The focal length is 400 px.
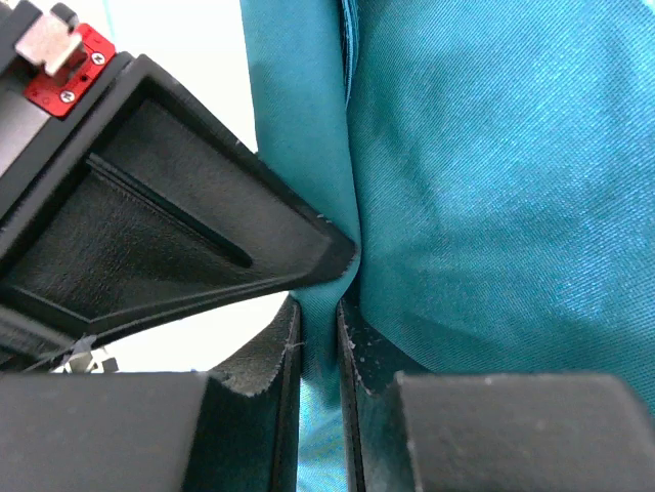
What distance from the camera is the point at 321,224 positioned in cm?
12.1

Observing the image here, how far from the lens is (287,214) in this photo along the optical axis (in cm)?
11.6

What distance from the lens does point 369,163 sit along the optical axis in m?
0.124

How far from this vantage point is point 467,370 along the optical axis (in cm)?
11.7

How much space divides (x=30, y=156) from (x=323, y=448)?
13.6cm

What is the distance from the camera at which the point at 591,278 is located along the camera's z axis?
8.4 cm

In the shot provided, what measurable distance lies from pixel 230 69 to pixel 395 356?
145mm

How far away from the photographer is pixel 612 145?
0.248ft

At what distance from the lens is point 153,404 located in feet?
0.112

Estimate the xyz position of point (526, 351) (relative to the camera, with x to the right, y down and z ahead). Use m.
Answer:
(0.051, 0.026, 0.101)

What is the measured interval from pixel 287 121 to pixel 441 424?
0.104 meters

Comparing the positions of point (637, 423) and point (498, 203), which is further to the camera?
point (498, 203)

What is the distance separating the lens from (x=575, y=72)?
78mm

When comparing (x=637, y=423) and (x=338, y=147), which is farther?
(x=338, y=147)

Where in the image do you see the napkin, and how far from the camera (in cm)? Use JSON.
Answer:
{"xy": [491, 205], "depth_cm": 9.6}

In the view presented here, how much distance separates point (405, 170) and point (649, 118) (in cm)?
5.6

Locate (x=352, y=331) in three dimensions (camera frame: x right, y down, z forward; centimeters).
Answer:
(0.7, 2.2, 10.6)

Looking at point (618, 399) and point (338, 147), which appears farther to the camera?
point (338, 147)
